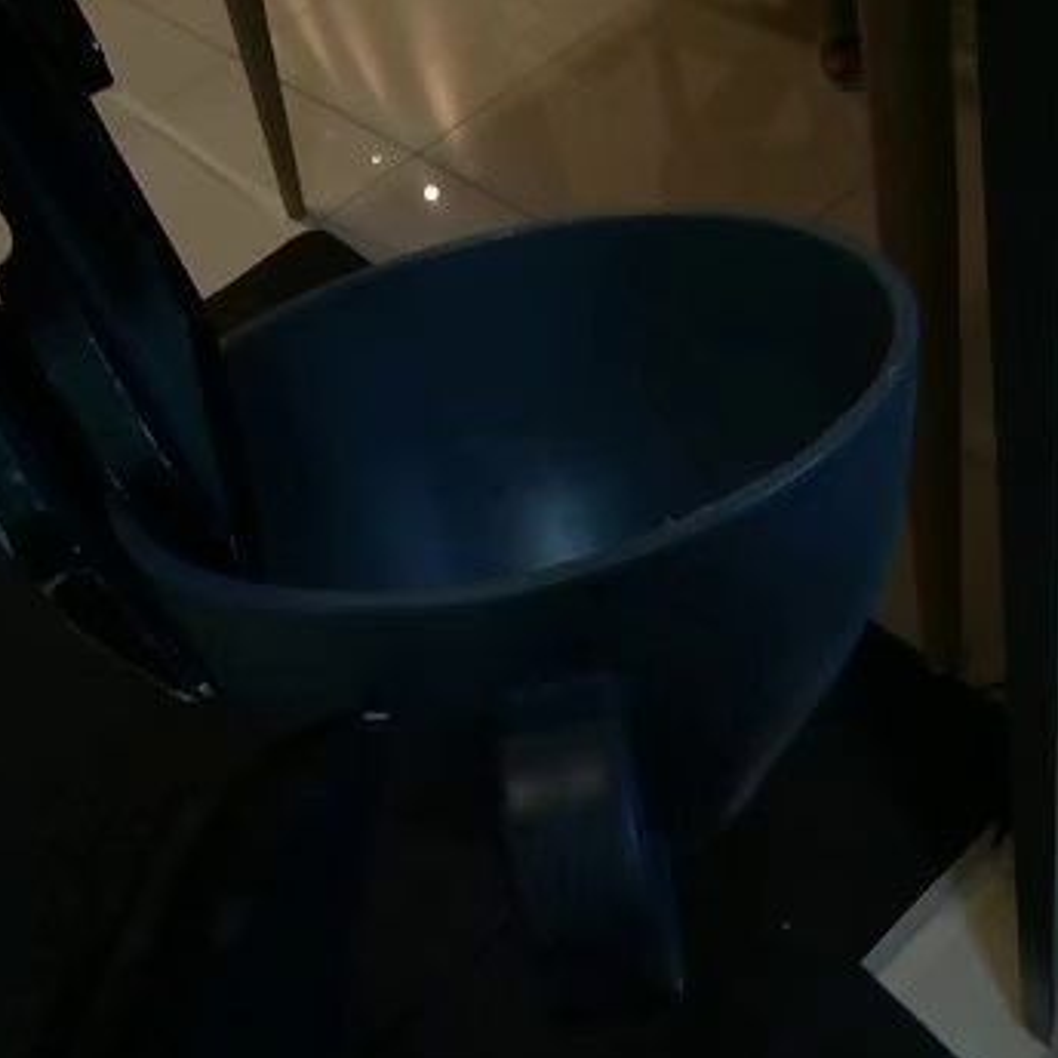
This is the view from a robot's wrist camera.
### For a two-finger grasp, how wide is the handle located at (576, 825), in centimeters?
1.1

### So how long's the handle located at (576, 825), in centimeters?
2.6

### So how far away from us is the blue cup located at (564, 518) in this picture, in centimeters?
19.2

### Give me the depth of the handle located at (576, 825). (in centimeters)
9.4

